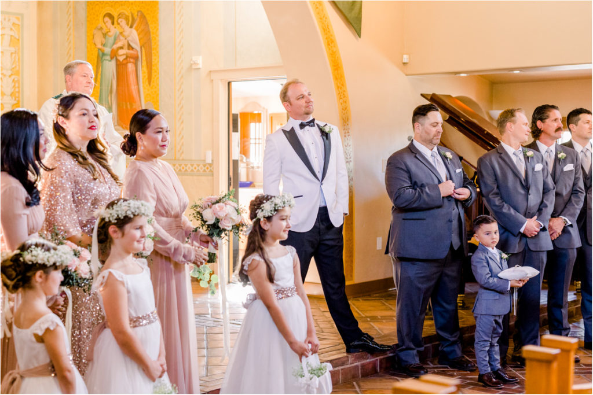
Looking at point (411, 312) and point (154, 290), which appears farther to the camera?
point (411, 312)

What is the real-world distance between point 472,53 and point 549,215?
8.62ft

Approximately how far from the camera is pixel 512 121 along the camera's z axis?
4.93 metres

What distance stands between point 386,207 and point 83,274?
4920 millimetres

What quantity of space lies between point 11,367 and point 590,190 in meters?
4.50

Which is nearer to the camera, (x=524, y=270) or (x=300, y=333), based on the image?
(x=300, y=333)

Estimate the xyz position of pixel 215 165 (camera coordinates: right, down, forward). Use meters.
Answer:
(-0.99, -0.39, 8.40)

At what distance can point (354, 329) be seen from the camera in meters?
4.68

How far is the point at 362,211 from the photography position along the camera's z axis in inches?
276

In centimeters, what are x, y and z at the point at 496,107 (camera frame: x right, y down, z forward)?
(300, -135, 1037)

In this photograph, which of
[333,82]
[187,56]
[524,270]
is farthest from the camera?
[187,56]

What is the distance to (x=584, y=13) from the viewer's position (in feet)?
21.2

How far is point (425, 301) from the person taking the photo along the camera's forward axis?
4.78 meters

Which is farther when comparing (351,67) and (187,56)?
(187,56)

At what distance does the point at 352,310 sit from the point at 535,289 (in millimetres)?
1797

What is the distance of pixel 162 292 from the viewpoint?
3.44 m

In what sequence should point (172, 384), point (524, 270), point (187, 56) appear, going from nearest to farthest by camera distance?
point (172, 384) < point (524, 270) < point (187, 56)

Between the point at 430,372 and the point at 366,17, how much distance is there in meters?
3.65

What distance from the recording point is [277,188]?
14.4 feet

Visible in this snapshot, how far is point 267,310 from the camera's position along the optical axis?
3492 millimetres

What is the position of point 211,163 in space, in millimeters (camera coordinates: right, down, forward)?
(-1036, -417, 8430)

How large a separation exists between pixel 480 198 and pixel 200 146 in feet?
11.7

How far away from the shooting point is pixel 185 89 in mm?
8445
